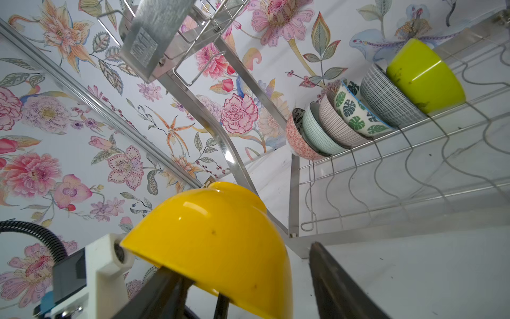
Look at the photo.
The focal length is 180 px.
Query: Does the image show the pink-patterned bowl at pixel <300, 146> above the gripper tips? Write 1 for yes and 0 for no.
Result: 1.
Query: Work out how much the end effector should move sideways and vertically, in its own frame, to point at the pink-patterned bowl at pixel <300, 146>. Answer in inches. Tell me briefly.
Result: You'd move 4 inches right and 2 inches down.
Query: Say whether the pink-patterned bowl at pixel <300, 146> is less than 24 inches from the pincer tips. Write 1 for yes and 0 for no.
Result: 1
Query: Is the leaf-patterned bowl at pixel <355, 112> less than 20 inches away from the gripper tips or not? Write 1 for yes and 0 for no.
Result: 1
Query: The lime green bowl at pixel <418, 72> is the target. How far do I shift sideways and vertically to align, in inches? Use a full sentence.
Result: Aiming the tool tip at the lime green bowl at pixel <418, 72> without moving forward requires 9 inches right and 3 inches up.
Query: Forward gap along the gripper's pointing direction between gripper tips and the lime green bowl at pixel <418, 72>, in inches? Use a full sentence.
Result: The gripper's remaining advance to be level with the lime green bowl at pixel <418, 72> is 8 inches.
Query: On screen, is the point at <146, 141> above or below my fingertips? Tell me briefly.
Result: The point at <146, 141> appears above the fingertips in the image.
